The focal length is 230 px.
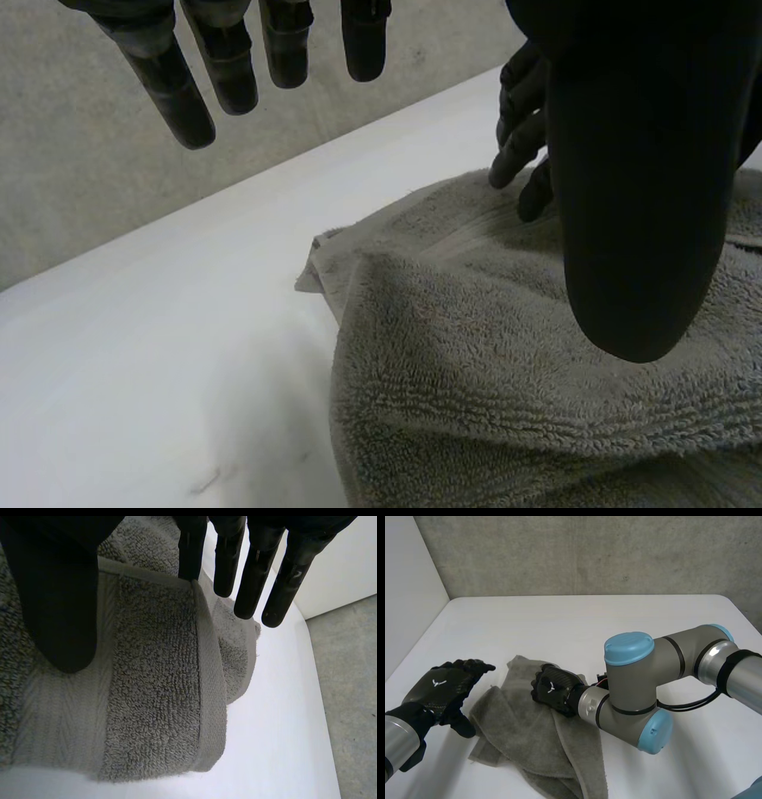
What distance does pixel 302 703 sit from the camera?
474 millimetres

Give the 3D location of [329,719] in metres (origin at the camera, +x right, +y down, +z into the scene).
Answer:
(0.367, 0.163, 0.592)

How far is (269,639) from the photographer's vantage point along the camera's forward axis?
43.3cm

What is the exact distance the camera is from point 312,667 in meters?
0.645

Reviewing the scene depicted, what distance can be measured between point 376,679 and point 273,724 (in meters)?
0.421

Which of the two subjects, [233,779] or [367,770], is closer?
[233,779]

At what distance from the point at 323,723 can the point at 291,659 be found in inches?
7.66

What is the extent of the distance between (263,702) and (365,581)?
1.909 feet

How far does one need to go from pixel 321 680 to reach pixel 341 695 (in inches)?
2.73

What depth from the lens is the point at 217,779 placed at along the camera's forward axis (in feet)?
0.657

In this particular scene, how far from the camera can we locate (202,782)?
0.185m

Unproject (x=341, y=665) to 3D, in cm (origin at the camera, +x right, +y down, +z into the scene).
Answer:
(43.3, 2.9, 64.4)

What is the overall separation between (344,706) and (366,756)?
12.4cm

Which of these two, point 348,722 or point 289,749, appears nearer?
point 289,749

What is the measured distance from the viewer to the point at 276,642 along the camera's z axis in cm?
46.2

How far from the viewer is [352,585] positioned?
26.19 inches

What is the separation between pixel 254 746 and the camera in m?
0.271

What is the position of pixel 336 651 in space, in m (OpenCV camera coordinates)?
(0.442, -0.012, 0.675)

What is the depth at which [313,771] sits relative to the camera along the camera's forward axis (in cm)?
40.6

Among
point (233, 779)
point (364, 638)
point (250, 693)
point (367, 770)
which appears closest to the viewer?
point (233, 779)

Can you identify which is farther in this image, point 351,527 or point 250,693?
point 351,527

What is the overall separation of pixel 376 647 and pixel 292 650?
0.882ft

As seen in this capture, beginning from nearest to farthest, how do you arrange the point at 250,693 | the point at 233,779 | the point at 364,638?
the point at 233,779 < the point at 250,693 < the point at 364,638
